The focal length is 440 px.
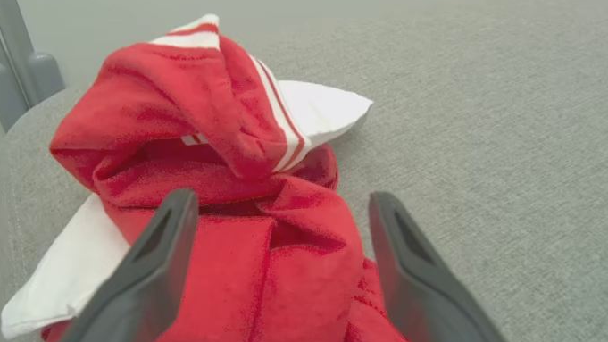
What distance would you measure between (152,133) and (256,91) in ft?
0.146

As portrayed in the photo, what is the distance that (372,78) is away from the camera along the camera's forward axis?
0.352 meters

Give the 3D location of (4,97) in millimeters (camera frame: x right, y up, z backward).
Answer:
(-453, 111, -620)

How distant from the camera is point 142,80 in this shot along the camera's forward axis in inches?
6.60

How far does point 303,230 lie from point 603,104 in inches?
11.16

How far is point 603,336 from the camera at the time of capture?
192 millimetres

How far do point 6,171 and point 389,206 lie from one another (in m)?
0.302

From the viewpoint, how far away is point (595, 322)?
0.196 meters

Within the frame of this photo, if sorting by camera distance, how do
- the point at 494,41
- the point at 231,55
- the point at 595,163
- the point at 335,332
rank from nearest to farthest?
the point at 335,332
the point at 231,55
the point at 595,163
the point at 494,41

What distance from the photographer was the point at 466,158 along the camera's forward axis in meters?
0.279

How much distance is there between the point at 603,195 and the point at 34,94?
2.333 ft

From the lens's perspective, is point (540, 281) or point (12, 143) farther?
point (12, 143)

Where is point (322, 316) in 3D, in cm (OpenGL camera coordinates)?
(0.6, -4.9, -15.0)

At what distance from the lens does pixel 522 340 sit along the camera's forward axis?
7.41 inches

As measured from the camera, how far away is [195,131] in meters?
0.165

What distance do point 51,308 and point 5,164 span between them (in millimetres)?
183

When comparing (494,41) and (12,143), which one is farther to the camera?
(494,41)

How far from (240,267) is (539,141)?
9.15 inches

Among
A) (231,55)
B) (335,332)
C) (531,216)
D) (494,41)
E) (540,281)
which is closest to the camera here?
(335,332)

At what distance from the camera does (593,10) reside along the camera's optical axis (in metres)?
0.488

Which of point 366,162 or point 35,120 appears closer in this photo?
point 366,162

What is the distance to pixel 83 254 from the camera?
185mm

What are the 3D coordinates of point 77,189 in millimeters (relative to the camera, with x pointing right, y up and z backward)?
(-138, -12, -255)
